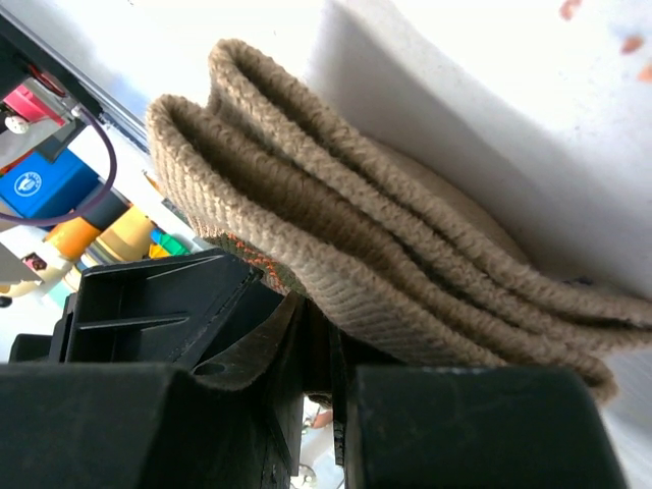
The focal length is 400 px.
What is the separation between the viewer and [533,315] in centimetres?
7.7

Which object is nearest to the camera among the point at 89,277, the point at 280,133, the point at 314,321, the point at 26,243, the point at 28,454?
the point at 28,454

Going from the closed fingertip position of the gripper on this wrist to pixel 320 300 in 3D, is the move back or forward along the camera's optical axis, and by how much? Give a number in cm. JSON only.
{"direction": "back", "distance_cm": 6.7}

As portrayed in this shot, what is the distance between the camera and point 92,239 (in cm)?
227.4

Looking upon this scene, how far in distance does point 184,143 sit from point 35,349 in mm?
205

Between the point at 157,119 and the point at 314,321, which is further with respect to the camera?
the point at 314,321

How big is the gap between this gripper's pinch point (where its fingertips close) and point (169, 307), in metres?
0.058

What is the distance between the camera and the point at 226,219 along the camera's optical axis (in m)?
0.074

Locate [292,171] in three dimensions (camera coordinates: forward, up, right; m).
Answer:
(0.074, 0.013, -0.008)

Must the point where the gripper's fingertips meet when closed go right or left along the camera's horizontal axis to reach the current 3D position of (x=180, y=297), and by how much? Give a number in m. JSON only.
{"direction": "left", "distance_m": 0.053}

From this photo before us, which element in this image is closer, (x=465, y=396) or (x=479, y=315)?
(x=465, y=396)

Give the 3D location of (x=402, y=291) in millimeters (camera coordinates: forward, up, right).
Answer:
(77, -9, 13)

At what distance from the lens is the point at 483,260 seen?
75mm

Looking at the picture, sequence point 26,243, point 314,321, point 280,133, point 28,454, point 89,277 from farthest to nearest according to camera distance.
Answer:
point 26,243
point 89,277
point 314,321
point 280,133
point 28,454

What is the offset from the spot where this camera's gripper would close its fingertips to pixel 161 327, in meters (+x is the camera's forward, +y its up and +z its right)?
(0.003, -0.014, -0.061)

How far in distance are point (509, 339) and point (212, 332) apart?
0.351 ft

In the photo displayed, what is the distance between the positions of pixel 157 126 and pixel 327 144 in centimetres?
3.2

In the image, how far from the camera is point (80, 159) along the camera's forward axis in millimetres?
2110

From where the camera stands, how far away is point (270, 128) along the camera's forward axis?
2.84 inches

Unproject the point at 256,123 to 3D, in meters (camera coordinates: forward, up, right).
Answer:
(0.074, 0.022, -0.014)

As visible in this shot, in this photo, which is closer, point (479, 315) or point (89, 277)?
point (479, 315)

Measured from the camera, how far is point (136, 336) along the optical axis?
0.520 ft

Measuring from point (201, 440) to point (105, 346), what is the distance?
153 mm

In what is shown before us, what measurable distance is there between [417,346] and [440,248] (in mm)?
20

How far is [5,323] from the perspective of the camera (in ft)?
7.698

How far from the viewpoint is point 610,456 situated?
31 mm
